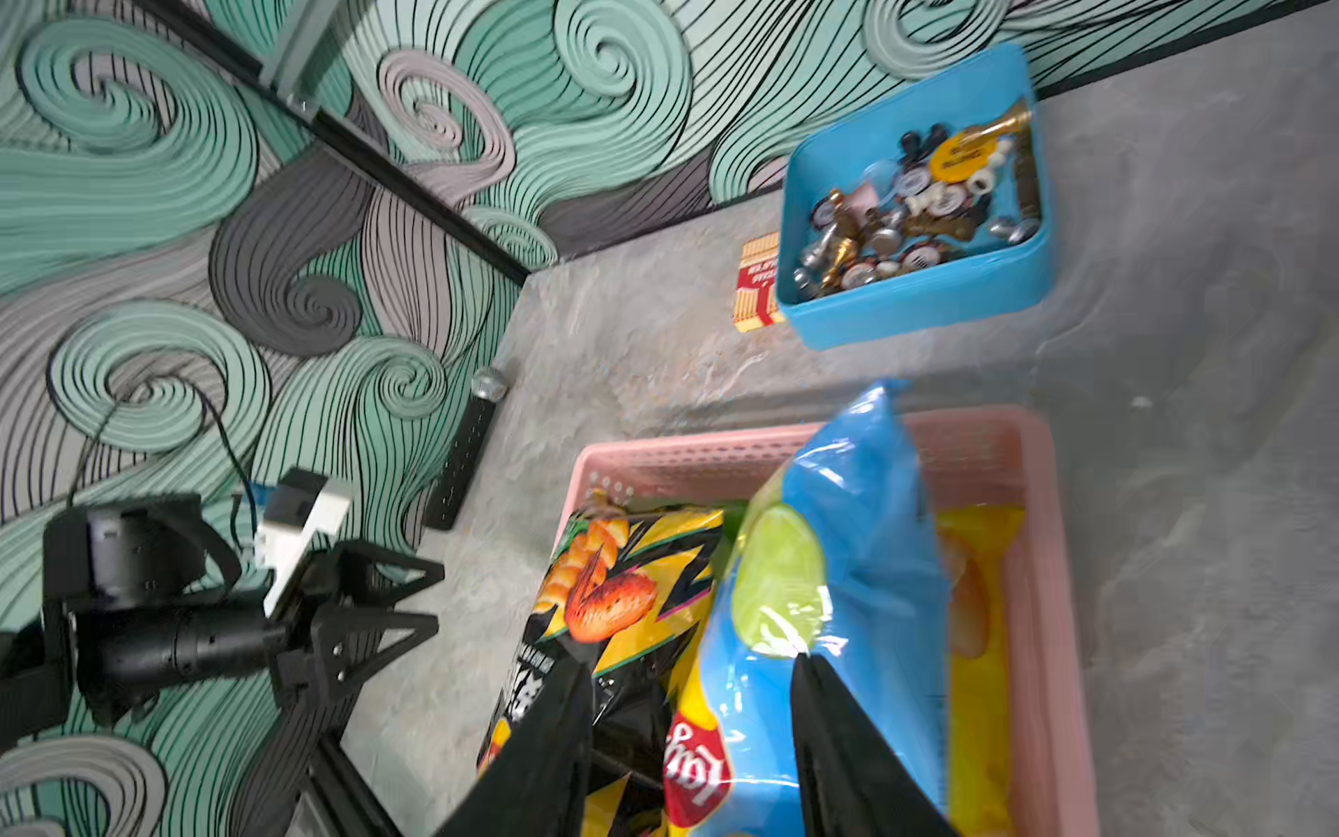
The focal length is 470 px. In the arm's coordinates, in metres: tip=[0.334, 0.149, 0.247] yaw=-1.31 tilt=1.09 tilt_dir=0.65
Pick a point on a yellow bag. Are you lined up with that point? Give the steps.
Yellow bag: at (977, 651)
Where the gripper would land if it went straight down: (933, 688)
Offset right in the image ≈ 0.034 m
Offset up in the image ≈ 0.015 m
Image right, in the arm's axes = (cos(yaw), sin(yaw)) = (cos(-1.31), sin(-1.31)) = (0.258, -0.966)
Image up, in the arm's axes = (-sin(yaw), cos(yaw)) = (0.966, 0.258)
Move = offset right × image right + offset up × image up = 0.034 × (0.258, -0.966) + 0.015 × (0.966, 0.258) = (0.023, -0.029) m
New position = tip + move = (0.334, 0.149) + (0.023, -0.029) = (0.357, 0.120) m
Distance to move = √(0.023² + (-0.029)²) = 0.037 m
Lined up (within 0.02 m)? 0.037 ≥ 0.02, so no
